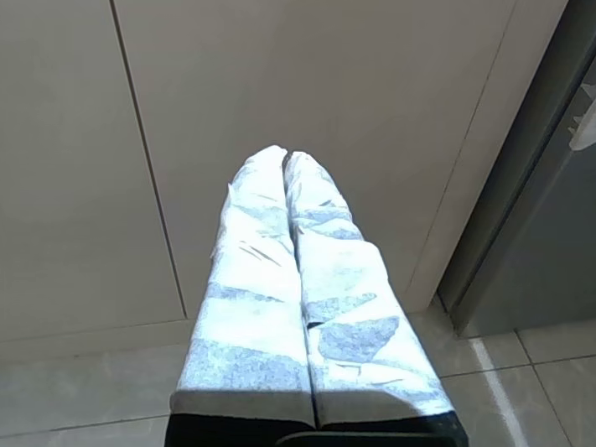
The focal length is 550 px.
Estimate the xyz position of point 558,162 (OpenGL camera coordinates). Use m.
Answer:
(0.356, 0.086, -0.792)

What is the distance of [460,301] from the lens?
1.177 m

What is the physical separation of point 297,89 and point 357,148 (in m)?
0.153

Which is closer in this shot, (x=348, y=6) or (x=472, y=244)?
(x=348, y=6)

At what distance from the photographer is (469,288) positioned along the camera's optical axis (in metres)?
1.118

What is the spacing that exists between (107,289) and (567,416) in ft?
3.070

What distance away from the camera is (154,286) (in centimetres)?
103.2

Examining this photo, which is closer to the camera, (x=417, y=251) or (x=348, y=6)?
(x=348, y=6)

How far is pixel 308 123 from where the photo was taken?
0.753 m

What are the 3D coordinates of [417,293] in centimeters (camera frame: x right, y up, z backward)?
(25.1, -14.8, -120.8)

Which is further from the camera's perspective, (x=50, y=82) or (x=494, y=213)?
(x=494, y=213)

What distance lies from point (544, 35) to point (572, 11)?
0.043m

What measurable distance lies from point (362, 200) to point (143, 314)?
51.9cm

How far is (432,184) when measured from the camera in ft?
3.000

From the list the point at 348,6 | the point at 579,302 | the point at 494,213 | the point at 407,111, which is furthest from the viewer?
the point at 579,302

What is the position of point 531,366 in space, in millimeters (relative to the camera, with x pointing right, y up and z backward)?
(479, -295, -1207)

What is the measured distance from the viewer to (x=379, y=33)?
655 millimetres

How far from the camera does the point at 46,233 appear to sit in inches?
33.56

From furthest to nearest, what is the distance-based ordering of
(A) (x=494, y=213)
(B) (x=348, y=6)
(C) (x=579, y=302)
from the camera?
(C) (x=579, y=302), (A) (x=494, y=213), (B) (x=348, y=6)

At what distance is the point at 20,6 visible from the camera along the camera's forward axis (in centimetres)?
54.2

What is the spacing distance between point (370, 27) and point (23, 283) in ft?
2.455

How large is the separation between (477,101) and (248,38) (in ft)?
1.127

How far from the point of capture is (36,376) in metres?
1.178
